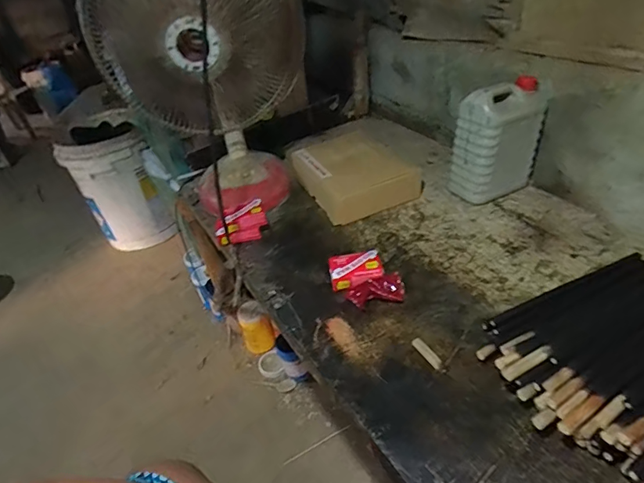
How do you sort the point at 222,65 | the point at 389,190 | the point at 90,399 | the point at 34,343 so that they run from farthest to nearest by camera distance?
the point at 34,343, the point at 90,399, the point at 389,190, the point at 222,65

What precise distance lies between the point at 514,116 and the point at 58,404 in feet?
4.729

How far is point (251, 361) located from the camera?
4.494 feet

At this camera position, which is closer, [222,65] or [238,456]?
[222,65]

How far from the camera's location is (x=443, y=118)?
4.081ft

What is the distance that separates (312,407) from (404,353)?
63.9 centimetres

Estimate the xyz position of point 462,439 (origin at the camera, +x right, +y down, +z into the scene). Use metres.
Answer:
(0.176, 0.249, 0.556)

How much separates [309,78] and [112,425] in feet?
4.547

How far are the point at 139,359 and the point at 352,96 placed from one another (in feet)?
3.538

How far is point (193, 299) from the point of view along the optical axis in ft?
5.227

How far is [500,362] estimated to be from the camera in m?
0.571

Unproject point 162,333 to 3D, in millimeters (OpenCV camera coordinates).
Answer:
(-538, 311, 1499)

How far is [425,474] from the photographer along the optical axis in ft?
1.725

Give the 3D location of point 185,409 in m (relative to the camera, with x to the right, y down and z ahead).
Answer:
(-0.402, 0.495, 1.306)

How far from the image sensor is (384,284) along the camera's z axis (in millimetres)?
767

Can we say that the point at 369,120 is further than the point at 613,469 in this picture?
Yes

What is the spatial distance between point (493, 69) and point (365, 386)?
79.9cm

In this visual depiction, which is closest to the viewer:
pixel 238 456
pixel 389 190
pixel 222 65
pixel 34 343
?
pixel 222 65

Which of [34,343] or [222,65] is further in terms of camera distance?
[34,343]

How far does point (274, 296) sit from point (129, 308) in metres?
0.998

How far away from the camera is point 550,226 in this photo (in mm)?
896

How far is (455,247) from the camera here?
0.861m

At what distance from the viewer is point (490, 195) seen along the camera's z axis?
0.966 m
